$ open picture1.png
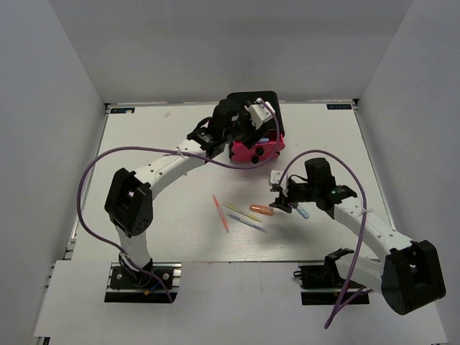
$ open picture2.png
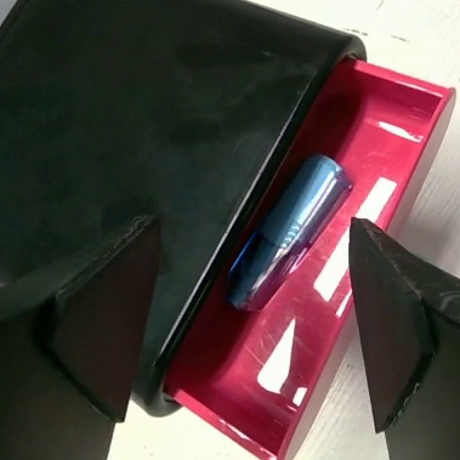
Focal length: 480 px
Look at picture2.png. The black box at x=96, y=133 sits 223 millimetres from the camera.
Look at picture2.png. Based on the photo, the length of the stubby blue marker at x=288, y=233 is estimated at 84 millimetres.
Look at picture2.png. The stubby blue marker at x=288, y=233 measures 25 millimetres across.
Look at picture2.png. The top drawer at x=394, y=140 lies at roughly 234 millimetres from the camera.
